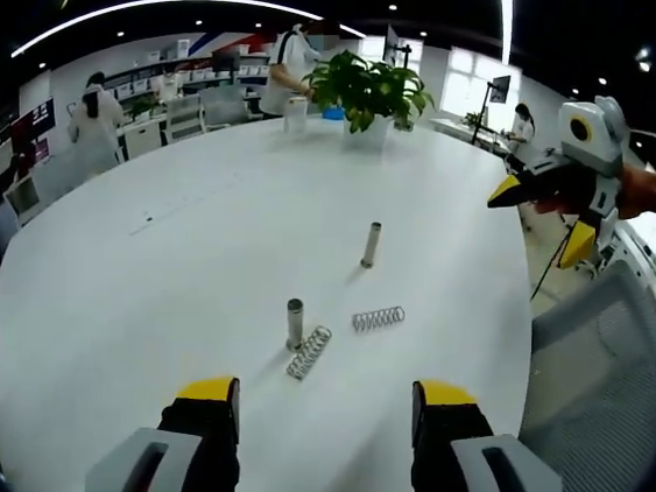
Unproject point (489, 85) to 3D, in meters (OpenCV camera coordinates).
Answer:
(1.731, -1.811, 1.830)

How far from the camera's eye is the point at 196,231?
327 mm

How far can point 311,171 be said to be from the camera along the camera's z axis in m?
0.538

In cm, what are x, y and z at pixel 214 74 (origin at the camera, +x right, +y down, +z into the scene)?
(-238.1, -373.4, 391.5)

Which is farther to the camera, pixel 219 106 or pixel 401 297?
pixel 219 106

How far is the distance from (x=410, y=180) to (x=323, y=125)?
2.294 ft

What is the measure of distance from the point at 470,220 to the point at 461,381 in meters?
0.352

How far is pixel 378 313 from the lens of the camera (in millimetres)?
237

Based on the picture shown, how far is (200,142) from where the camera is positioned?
77.0 centimetres

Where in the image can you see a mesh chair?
(593, 365)

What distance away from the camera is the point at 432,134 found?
139.2 cm

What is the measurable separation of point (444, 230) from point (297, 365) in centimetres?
33.0

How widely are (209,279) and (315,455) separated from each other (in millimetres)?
211

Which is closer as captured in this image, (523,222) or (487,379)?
(487,379)

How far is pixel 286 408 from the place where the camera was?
156mm

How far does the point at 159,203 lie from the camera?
1.295ft

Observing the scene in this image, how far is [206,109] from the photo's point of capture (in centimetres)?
171.2
